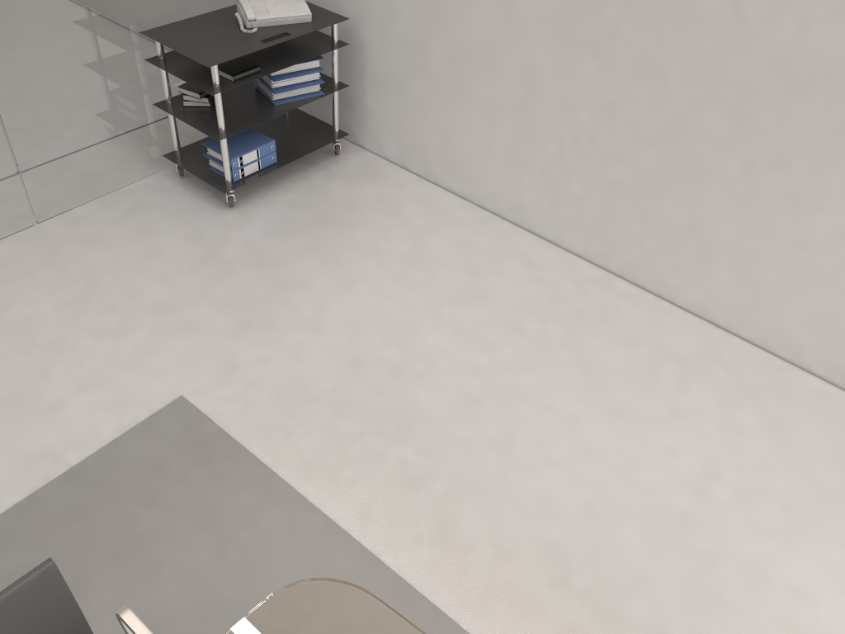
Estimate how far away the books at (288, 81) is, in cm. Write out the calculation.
Edge pixels: (259, 80), (324, 70)
Physical span ~ 37.7 cm
Span in pixels = sqrt((324 - 259)**2 + (80 - 70)**2) = 66 px
Focal length ~ 730 px
Depth = focal length * physical span / span in pixels = 730 * 37.7 / 66 = 417.0 cm
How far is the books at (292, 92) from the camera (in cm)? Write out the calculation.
Edge pixels: (255, 87), (322, 92)
Physical span ~ 39.3 cm
Span in pixels = sqrt((322 - 255)**2 + (92 - 87)**2) = 67 px
Depth = focal length * physical span / span in pixels = 730 * 39.3 / 67 = 428.2 cm
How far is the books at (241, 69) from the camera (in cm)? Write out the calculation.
Edge pixels: (220, 76), (256, 65)
Physical span ~ 20.0 cm
Span in pixels = sqrt((256 - 220)**2 + (76 - 65)**2) = 38 px
Depth = focal length * physical span / span in pixels = 730 * 20.0 / 38 = 384.2 cm
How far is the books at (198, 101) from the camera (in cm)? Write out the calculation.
Edge pixels: (182, 100), (210, 101)
Physical span ~ 15.8 cm
Span in pixels = sqrt((210 - 182)**2 + (101 - 100)**2) = 28 px
Depth = focal length * physical span / span in pixels = 730 * 15.8 / 28 = 411.9 cm
